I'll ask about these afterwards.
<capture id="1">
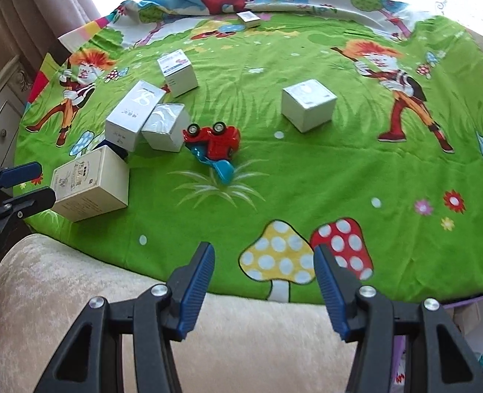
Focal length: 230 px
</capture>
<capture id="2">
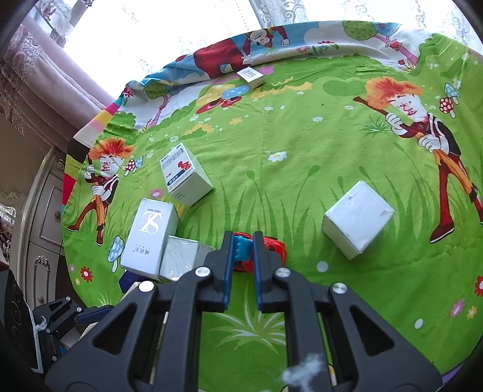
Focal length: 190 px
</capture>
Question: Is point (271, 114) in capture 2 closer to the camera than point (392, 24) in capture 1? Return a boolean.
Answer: True

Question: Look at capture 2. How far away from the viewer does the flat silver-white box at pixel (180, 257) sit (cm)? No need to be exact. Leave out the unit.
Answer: 15

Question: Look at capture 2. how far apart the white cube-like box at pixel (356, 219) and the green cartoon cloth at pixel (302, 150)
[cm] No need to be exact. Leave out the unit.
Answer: 11

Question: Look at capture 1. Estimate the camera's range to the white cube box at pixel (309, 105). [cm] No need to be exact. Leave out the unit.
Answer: 20

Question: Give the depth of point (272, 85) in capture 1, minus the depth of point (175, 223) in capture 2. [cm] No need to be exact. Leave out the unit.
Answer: 7

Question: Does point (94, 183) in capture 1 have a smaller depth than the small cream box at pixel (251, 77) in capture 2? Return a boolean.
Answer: True

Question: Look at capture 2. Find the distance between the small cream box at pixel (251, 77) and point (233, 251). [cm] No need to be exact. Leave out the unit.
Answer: 30

